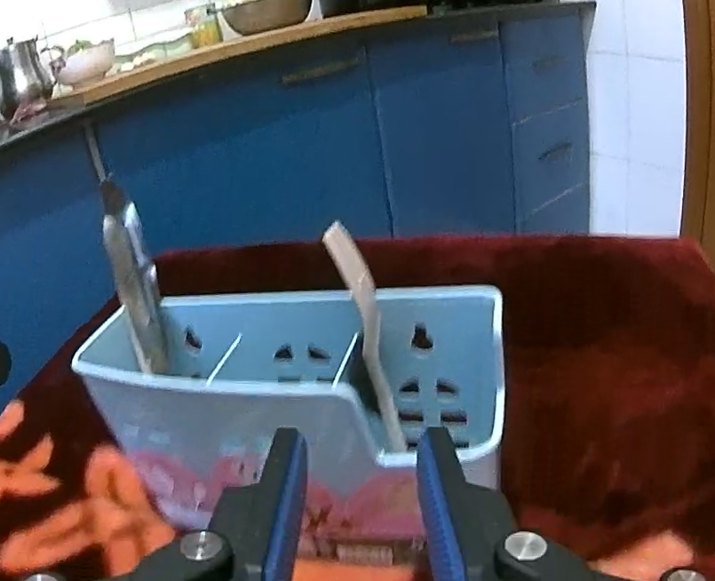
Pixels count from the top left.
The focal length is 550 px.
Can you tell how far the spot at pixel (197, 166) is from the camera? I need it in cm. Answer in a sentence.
Measured from the camera, the spot at pixel (197, 166) is 73.2cm away.
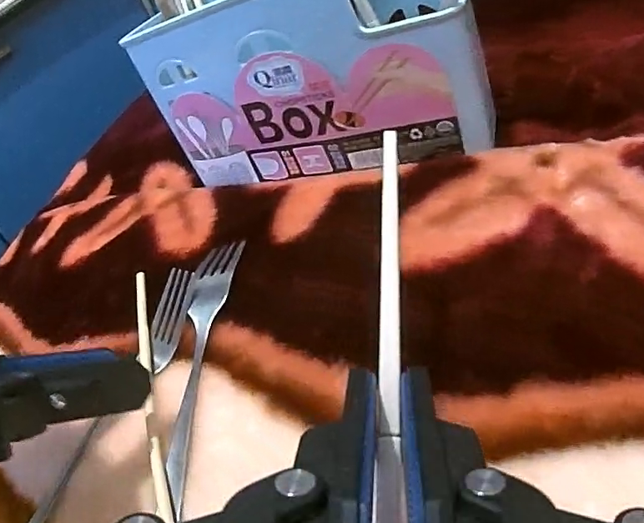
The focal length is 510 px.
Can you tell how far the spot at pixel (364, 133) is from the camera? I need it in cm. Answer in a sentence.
Measured from the camera, the spot at pixel (364, 133) is 25.5cm away.
